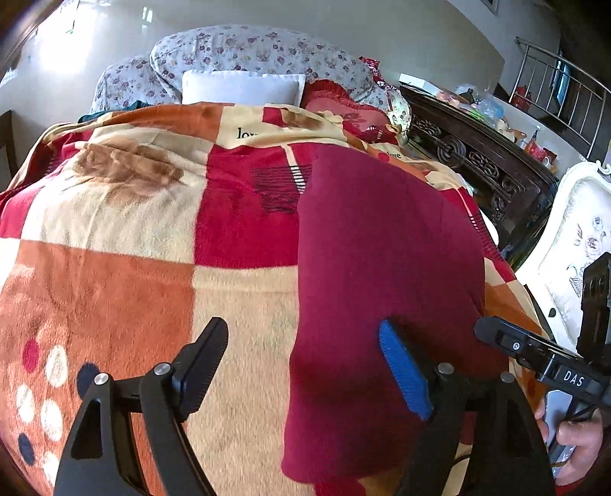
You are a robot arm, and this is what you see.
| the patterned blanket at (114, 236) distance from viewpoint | 0.165 meters. |
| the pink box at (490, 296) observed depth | No pink box in view. |
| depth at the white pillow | 0.563 meters. |
